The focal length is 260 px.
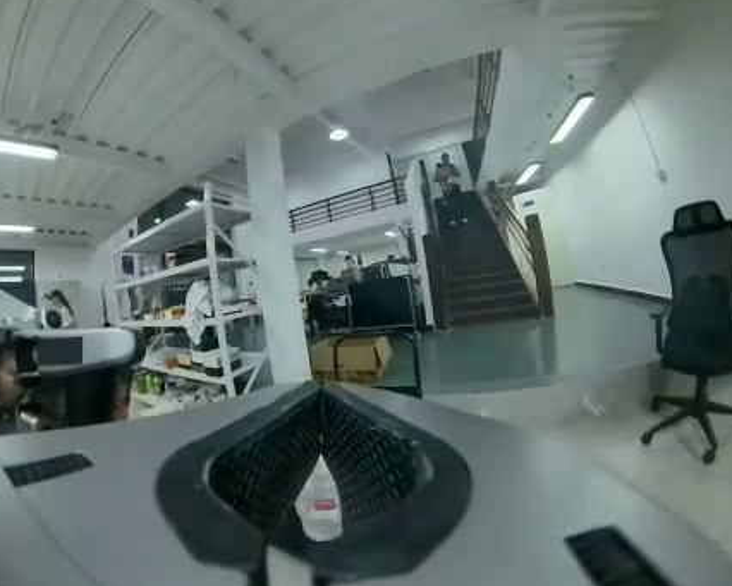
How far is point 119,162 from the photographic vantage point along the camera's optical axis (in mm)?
1820

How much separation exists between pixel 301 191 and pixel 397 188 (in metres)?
3.334

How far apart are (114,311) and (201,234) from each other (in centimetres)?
459.7

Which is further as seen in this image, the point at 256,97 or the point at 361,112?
the point at 361,112

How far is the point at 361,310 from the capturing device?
3.507 meters

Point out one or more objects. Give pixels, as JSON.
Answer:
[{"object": "water jug", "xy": [317, 499]}, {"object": "shelving", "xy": [184, 311]}, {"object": "staircase", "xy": [478, 270]}, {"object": "office chair", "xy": [701, 325]}]

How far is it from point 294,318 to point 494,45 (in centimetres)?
267.2

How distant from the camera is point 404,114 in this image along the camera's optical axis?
21.816 ft

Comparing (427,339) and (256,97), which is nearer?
(256,97)

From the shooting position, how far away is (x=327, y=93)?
5.777 feet

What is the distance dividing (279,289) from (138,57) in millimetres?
2116

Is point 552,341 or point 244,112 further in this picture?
point 552,341

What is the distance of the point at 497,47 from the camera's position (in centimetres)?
136.1

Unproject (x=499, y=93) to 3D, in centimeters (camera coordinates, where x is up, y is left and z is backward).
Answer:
(240.8, -178.3, -260.0)

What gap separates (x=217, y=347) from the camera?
185.0 cm

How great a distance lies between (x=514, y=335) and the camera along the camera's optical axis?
2768 mm

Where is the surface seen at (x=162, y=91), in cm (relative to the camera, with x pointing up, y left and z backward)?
(165.0, 164.4, -134.4)

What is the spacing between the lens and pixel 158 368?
1.953 metres
